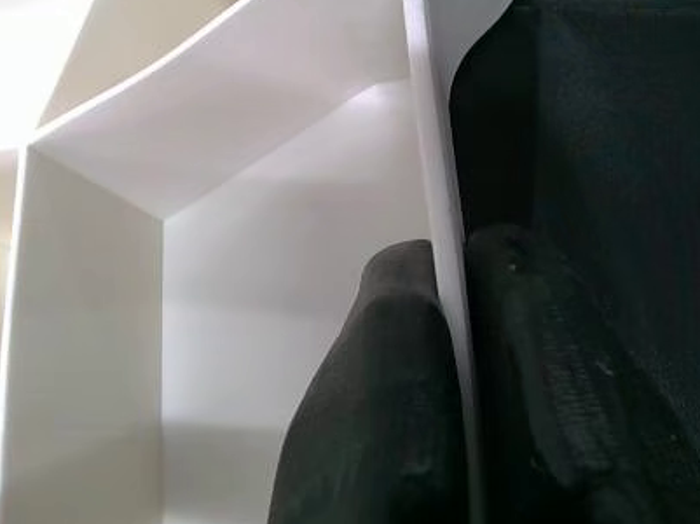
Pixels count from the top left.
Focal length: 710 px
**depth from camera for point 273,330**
Depth: 13.6 centimetres.

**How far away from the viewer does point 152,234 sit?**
Somewhere near 15.1 centimetres.

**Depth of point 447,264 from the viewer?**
About 7.7 centimetres.

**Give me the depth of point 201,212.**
Its depth is about 15.1 centimetres.

